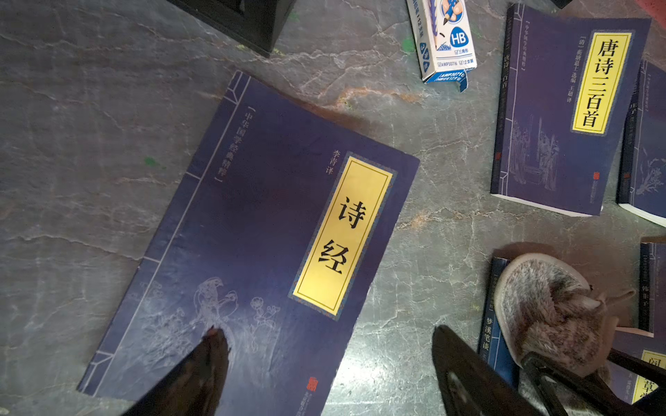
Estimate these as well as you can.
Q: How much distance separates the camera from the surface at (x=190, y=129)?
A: It's roughly 148 millimetres from the lens.
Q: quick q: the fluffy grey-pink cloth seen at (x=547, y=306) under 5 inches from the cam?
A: No.
